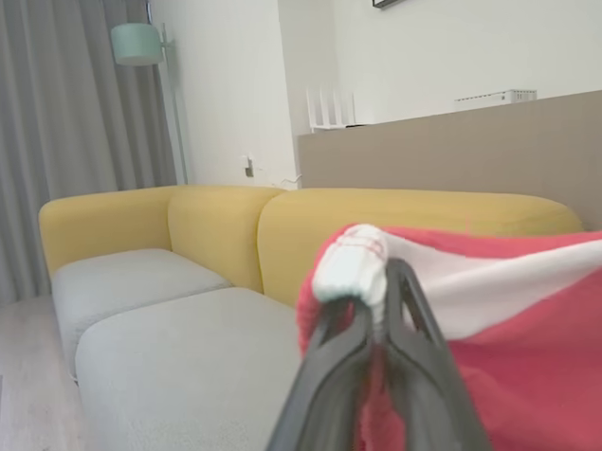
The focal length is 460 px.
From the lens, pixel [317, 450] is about 0.06 m away.
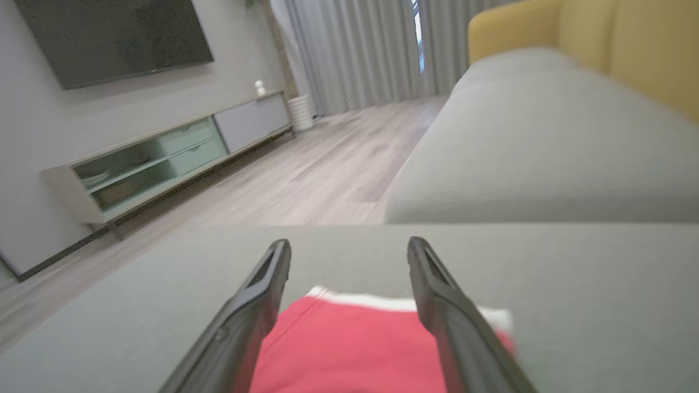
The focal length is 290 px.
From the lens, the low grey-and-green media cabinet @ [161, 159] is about 1.92 m away.
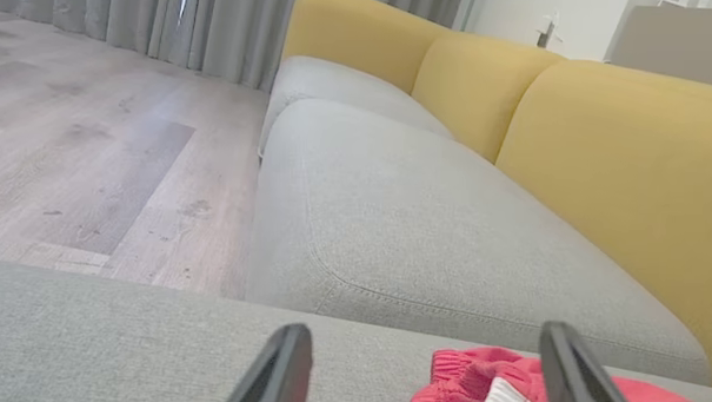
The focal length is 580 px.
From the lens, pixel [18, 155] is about 1.53 m away.
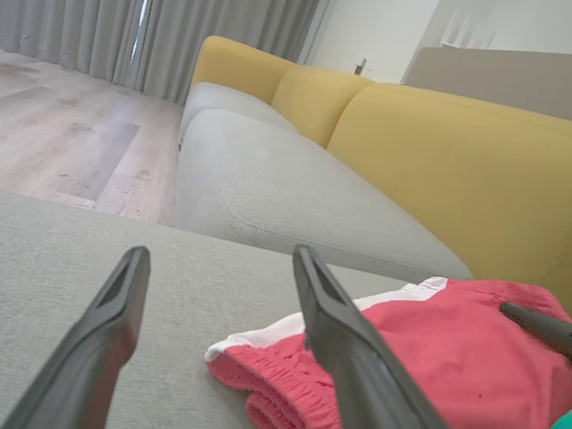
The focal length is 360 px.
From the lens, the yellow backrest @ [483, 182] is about 0.90 m away.
